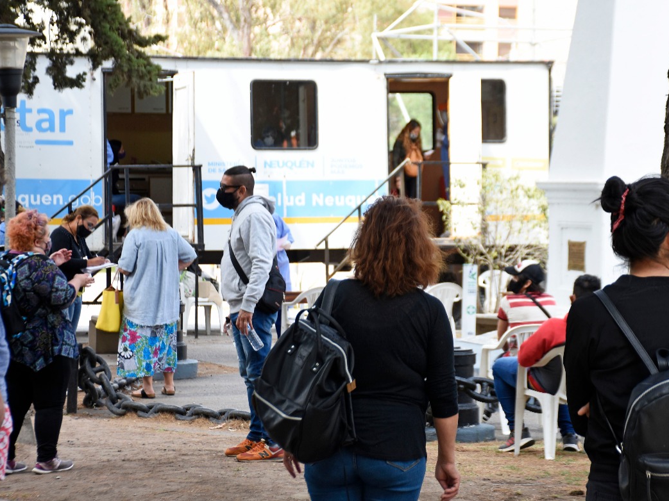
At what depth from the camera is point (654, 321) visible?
485 centimetres

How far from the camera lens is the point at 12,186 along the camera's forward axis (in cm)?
1512

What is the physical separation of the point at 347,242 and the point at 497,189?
2.32m

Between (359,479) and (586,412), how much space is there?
973mm

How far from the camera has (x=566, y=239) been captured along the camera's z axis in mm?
19620

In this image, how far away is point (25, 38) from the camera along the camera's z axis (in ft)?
48.7

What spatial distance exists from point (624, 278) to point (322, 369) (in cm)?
103

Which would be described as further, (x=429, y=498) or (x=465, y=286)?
(x=465, y=286)

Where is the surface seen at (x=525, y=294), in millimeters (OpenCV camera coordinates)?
(1427, 329, 14997)

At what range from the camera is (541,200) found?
96.5 feet

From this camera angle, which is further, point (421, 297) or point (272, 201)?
point (272, 201)

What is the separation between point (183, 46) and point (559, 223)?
49.0 meters

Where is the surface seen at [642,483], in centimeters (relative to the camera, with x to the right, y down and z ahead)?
(71, 54, 464)

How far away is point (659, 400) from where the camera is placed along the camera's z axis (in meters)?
4.61

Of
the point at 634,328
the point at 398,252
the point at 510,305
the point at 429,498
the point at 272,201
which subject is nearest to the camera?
the point at 634,328

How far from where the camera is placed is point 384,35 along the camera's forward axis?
32.2 m

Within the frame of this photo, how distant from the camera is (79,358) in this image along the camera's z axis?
53.8 feet

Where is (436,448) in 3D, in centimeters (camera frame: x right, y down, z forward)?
(66, 128, 1291)

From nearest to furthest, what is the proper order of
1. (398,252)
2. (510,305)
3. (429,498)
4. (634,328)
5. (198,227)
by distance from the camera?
(634,328) < (398,252) < (429,498) < (510,305) < (198,227)

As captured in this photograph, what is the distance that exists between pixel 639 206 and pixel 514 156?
25.6m

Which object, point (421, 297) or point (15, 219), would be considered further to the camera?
point (15, 219)

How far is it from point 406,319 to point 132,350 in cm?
1095

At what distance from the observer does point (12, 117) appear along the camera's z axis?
48.9 ft
